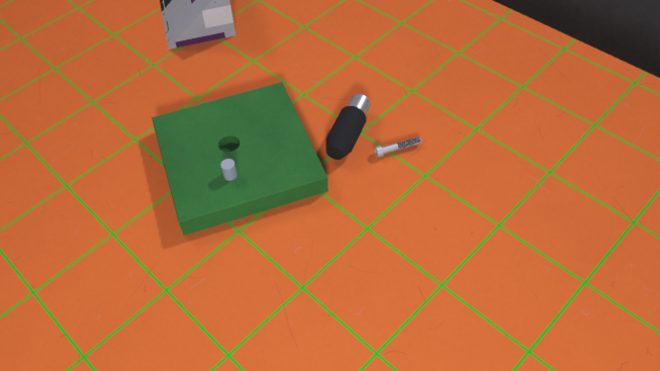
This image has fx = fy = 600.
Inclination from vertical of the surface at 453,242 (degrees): 90
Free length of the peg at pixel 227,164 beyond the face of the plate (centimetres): 1
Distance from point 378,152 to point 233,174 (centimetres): 8
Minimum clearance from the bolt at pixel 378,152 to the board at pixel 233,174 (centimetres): 3
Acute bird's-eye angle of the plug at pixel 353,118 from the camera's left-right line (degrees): 68
